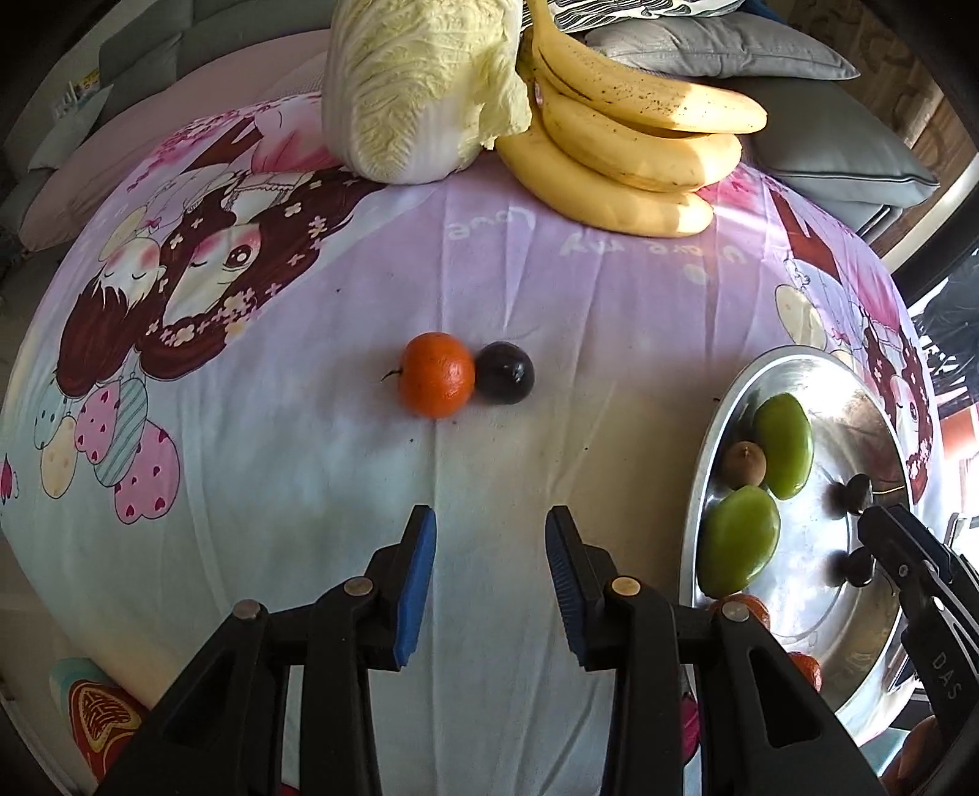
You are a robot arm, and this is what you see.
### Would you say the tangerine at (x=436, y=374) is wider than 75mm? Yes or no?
No.

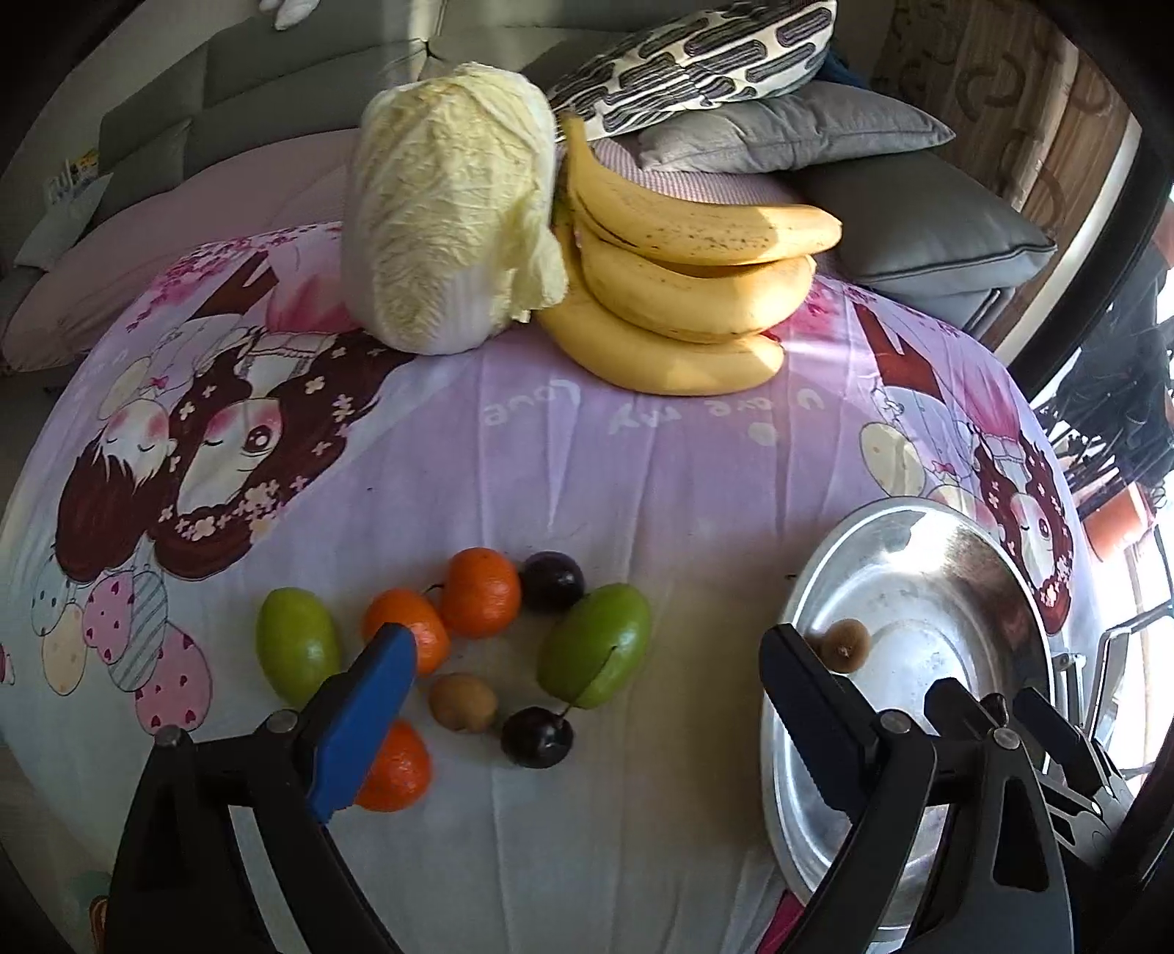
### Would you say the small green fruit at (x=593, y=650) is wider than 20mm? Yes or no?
Yes.

